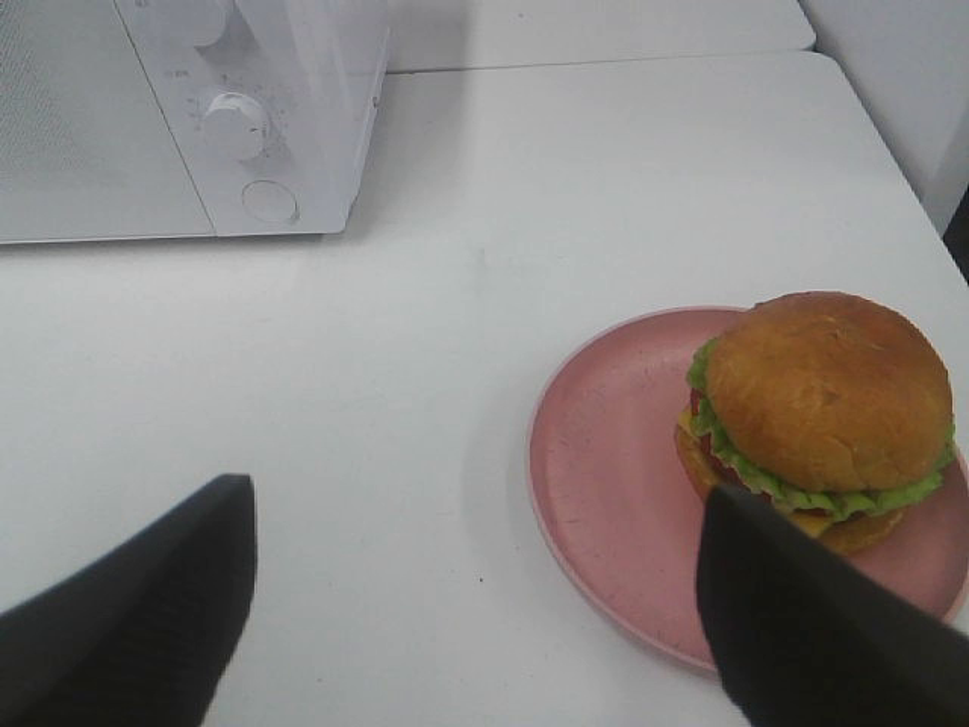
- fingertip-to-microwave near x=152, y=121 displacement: left: 197 millimeters, up: 27 millimeters and forward: 389 millimeters
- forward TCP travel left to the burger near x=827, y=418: 168 millimeters
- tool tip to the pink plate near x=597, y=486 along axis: 241 millimeters
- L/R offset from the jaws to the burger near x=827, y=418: right: 140 millimeters
